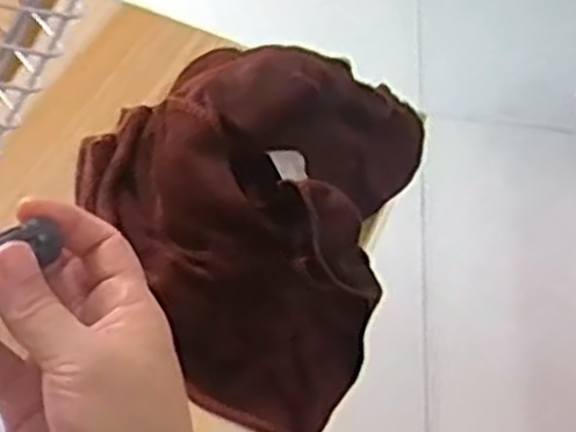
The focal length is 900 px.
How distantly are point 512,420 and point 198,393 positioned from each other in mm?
684

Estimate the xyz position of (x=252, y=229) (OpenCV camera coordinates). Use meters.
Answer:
(-0.018, 0.007, 0.467)

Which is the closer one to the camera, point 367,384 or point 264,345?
point 264,345

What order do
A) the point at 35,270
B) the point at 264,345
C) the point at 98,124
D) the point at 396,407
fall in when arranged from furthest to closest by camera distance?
1. the point at 396,407
2. the point at 98,124
3. the point at 264,345
4. the point at 35,270

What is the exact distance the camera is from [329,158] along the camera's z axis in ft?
1.694

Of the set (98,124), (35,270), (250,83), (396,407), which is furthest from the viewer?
(396,407)

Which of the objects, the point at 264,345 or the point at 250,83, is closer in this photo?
the point at 264,345

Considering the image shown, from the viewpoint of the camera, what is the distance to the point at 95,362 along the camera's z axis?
0.989 ft

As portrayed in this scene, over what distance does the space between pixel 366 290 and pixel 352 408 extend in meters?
0.587

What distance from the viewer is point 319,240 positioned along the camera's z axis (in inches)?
18.23

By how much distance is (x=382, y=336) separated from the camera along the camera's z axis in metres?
1.065

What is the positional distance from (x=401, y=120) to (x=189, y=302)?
0.646ft

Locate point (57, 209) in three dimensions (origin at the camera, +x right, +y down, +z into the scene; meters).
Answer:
(-0.089, -0.002, 0.345)

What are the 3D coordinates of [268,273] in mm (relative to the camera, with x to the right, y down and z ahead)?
(-10, 29, 461)

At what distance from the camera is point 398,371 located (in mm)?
1055

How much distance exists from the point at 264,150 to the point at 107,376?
0.221 metres

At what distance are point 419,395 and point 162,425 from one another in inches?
30.66

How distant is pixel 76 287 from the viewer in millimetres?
358

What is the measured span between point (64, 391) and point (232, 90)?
242mm

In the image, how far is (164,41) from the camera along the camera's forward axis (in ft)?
2.005

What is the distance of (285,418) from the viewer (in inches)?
17.78

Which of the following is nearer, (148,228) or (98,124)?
(148,228)

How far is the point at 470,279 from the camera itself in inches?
53.39
